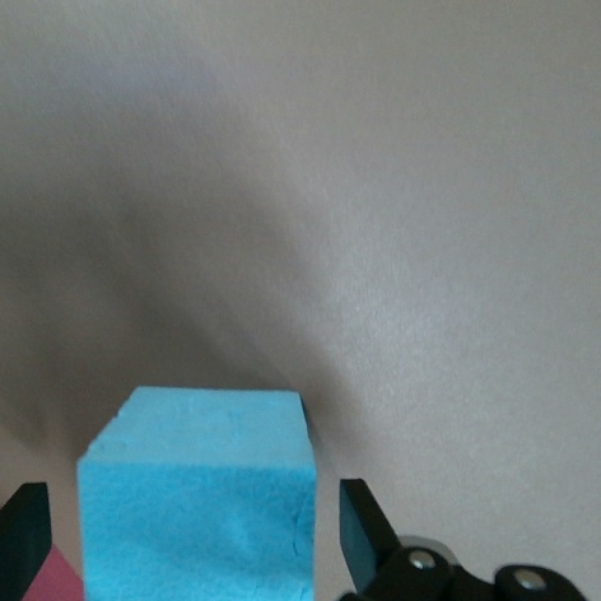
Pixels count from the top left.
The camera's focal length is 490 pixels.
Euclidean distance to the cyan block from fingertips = 0.054 meters
